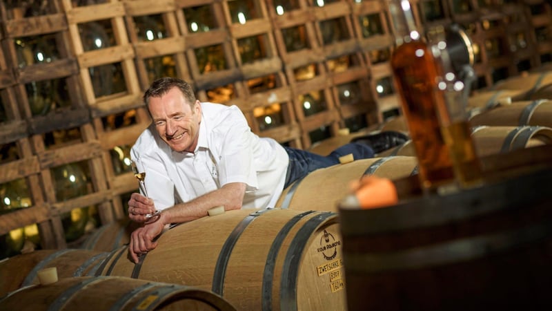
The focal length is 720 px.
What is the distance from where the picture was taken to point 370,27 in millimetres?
7820

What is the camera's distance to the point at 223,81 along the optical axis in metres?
6.31

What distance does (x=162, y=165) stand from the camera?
428cm

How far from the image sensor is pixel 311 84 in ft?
22.7

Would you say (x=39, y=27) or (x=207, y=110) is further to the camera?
(x=39, y=27)

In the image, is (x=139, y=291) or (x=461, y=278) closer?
(x=461, y=278)

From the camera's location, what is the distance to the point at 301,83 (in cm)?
687

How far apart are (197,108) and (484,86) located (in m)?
5.43

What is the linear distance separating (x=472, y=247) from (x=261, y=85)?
547 centimetres

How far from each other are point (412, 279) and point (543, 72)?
677 cm

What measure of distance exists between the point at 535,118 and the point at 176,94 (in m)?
2.49

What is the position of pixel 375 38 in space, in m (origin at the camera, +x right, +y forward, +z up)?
(1.03, 7.47, 1.21)

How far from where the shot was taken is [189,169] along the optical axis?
4.25 m

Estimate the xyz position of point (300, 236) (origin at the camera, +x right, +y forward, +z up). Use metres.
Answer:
(0.10, 3.03, -0.34)

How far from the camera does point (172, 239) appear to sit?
3506 millimetres

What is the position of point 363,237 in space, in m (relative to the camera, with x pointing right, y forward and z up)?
(0.20, 1.63, -0.18)

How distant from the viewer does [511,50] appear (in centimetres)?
874

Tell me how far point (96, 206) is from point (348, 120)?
2920 mm

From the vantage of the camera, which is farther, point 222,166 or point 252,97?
point 252,97

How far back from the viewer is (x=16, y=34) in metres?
5.39

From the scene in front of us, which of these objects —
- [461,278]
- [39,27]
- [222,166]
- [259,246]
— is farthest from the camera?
[39,27]

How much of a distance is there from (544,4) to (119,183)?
614cm

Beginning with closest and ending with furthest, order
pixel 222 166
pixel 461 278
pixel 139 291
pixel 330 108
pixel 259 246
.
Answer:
1. pixel 461 278
2. pixel 139 291
3. pixel 259 246
4. pixel 222 166
5. pixel 330 108
